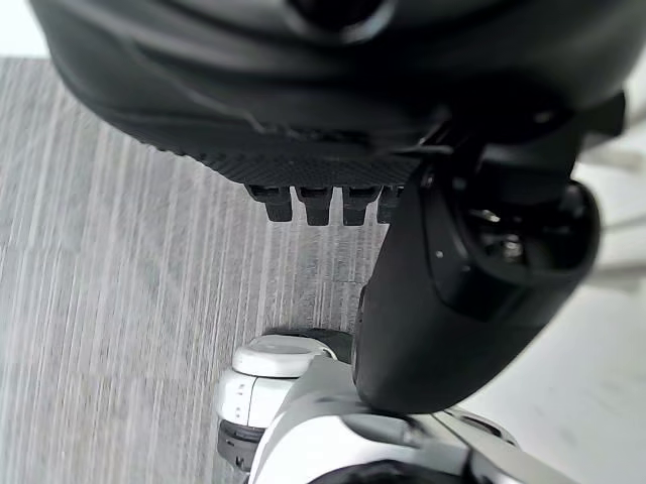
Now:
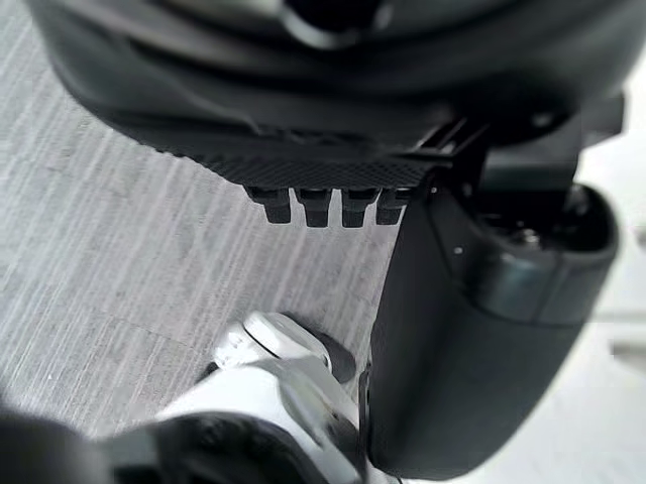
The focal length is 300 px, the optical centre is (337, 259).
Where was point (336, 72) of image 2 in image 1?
on the gripper
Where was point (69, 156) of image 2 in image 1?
[8, 227]
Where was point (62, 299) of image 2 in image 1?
[48, 375]
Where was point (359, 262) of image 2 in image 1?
[333, 246]
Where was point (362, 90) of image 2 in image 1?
on the gripper
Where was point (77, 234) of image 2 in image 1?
[40, 306]
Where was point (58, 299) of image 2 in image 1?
[44, 376]
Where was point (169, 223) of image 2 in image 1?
[128, 266]
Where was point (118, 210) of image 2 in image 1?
[73, 268]
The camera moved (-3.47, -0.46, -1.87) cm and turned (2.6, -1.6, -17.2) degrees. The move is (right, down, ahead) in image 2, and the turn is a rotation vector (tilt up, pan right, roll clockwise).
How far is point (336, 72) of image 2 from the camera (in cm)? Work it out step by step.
In image 1: it moves with the camera, so can't triangulate
Estimated depth: about 4.4 cm
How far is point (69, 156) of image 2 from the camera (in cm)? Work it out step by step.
In image 1: (8, 227)
Lens distortion: too large to triangulate
Estimated depth: about 64.0 cm
